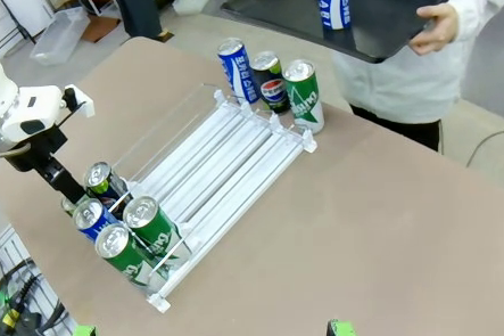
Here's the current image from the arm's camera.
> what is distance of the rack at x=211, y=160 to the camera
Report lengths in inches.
It's 29.4 inches away.
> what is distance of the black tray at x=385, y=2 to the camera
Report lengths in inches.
It's 23.7 inches away.
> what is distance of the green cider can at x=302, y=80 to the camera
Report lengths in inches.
It's 24.3 inches away.
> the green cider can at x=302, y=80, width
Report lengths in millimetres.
I'd put it at 47 millimetres.
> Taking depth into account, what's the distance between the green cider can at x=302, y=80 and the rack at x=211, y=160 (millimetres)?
About 225 millimetres apart.
